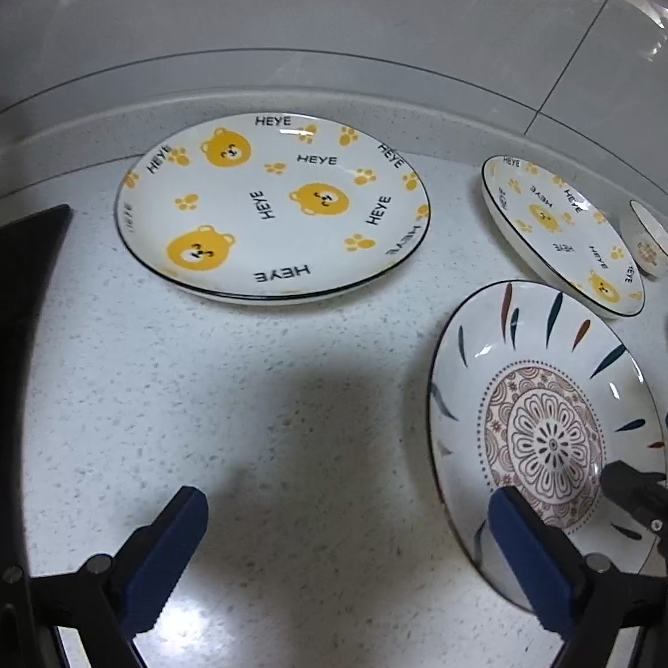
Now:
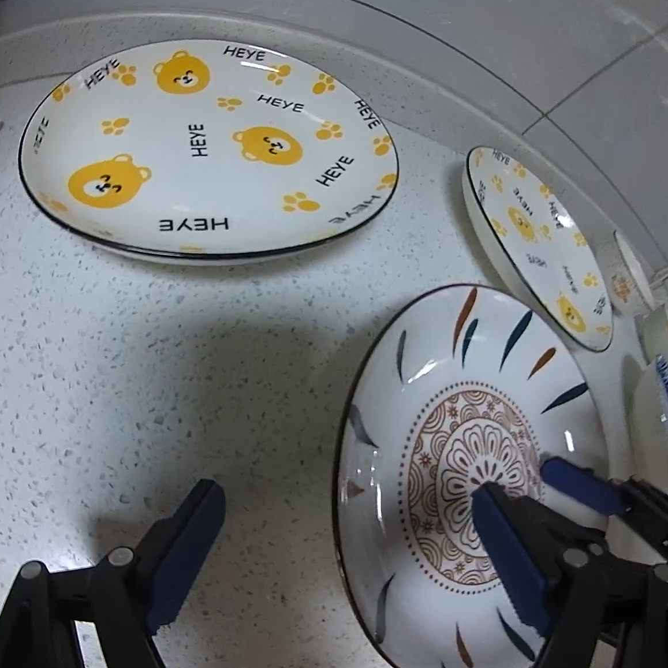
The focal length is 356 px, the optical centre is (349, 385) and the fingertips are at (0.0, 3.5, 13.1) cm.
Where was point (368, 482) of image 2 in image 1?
[454, 446]
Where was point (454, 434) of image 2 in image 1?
[517, 404]
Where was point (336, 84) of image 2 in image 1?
[357, 133]
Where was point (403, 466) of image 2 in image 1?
[480, 432]
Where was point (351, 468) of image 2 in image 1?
[440, 436]
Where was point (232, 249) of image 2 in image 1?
[318, 288]
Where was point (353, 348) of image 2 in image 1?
[425, 349]
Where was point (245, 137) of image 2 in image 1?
[299, 195]
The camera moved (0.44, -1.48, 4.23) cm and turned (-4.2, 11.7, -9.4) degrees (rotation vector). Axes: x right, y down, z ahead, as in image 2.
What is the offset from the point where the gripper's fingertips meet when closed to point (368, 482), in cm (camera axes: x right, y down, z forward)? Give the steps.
In image 1: (454, 446)
Lens distortion: small
Corrected for the turn = (454, 446) rotated by (4.2, -11.7, 9.4) degrees = (369, 428)
Shift in y = 428 - 482 = -54 px
Pixels from centre = 428 - 385 = 43 px
Depth = (focal length * move down - pixels from centre * move ahead) / shift = (356 * (-1.48) - 43 * 4.23) / (-54) = (-526.88 - 181.89) / (-54) = -708.77 / (-54) = 13.1 cm
Right of the camera = (x - centre x) * depth / focal length = (368 - 349) * 13.1 / 356 = 0.7 cm
Down from the camera = (y - centre y) * depth / focal length = (482 - 385) * 13.1 / 356 = 3.6 cm
From the fingertips = (right, down, depth) - fingertips = (0.7, 3.6, 13.1) - (0.0, 3.5, 13.1) = (0.7, 0.1, 0.0) cm
Would the fingertips close on that exact spot? yes
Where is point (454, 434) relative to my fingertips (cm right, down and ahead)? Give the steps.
In image 1: (517, 404)
Lens distortion: too large to triangulate
Depth by eye ~ 16.4 cm
Right of the camera ~ 5.0 cm
Down from the camera ~ 2.3 cm
From the fingertips = (right, down, depth) - fingertips = (5.0, 2.3, 16.4) - (0.0, 3.5, 13.1) = (5.0, -1.2, 3.3) cm
Would the fingertips close on that exact spot? no
